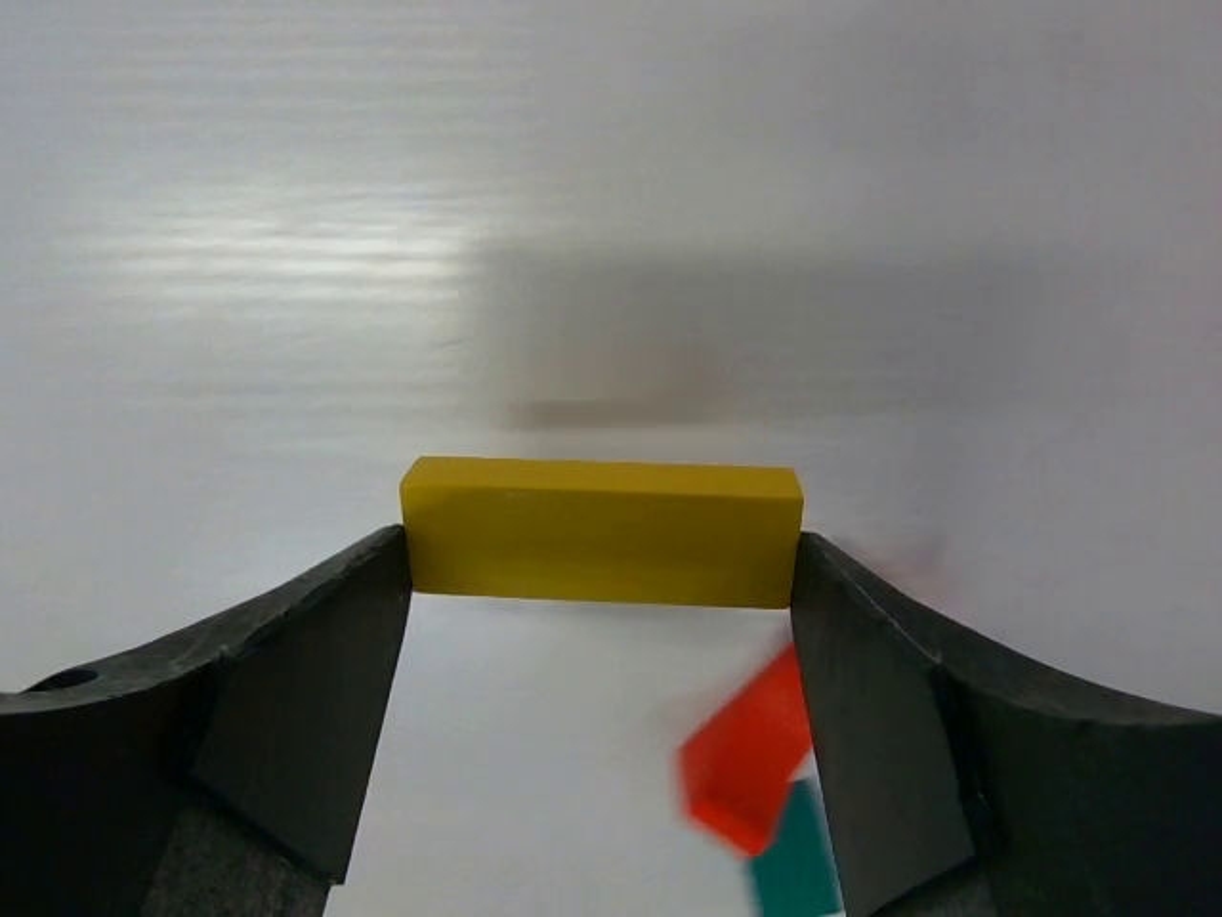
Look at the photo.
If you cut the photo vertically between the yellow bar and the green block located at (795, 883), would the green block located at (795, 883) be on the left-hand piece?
no
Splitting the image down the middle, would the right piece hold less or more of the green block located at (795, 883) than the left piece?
more
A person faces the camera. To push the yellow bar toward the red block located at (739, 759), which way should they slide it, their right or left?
left
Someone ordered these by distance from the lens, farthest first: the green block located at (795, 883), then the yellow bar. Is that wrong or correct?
correct
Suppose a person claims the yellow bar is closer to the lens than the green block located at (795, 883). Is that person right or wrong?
right
